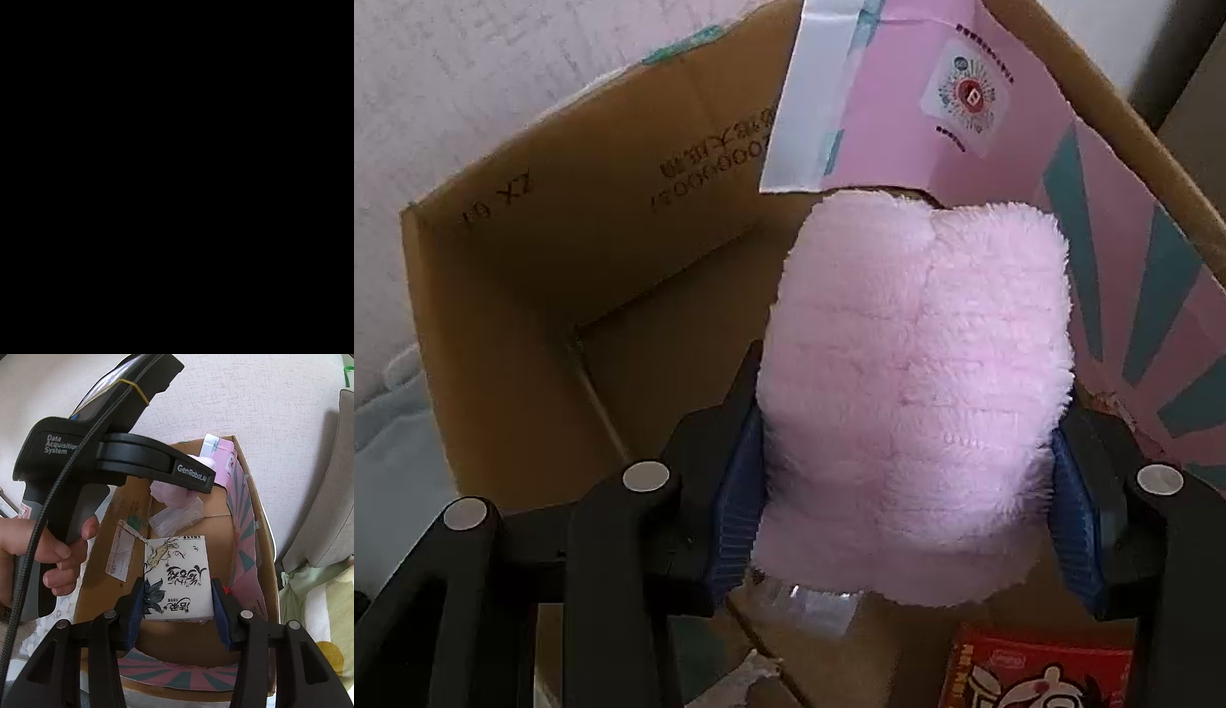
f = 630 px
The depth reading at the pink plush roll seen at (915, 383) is 8.8 centimetres.
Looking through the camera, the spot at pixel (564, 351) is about 23.4 centimetres away.
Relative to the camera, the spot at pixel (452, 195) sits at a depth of 15.6 centimetres.
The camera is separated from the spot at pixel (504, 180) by 16.4 centimetres.
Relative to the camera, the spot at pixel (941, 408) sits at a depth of 8.7 centimetres.
